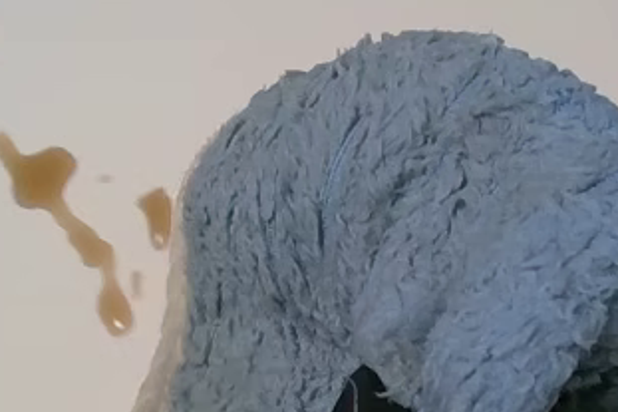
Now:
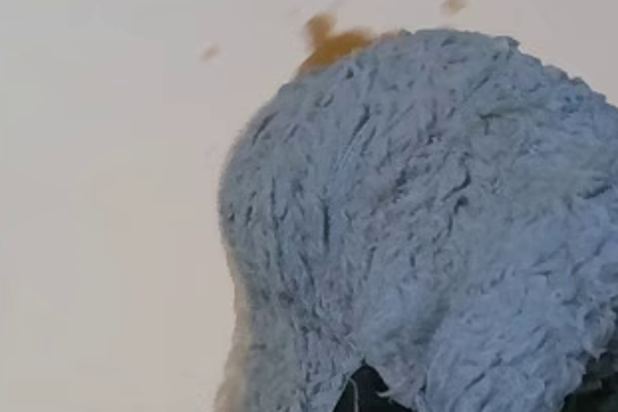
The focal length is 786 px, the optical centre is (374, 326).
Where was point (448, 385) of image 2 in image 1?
moved
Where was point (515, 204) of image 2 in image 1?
moved
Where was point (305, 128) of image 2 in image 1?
moved
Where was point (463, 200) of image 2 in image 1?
moved
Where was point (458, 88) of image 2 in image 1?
moved
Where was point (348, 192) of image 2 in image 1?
moved
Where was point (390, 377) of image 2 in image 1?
moved
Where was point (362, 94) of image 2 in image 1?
moved
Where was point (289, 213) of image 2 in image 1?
moved
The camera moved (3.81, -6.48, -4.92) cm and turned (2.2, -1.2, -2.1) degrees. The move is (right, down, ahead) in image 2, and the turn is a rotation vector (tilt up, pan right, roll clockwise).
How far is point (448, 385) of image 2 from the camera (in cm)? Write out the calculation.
In image 1: it moved, so can't triangulate
Depth ≈ 9.3 cm
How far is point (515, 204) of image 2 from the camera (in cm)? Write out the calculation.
In image 1: it moved, so can't triangulate
Depth ≈ 10.2 cm
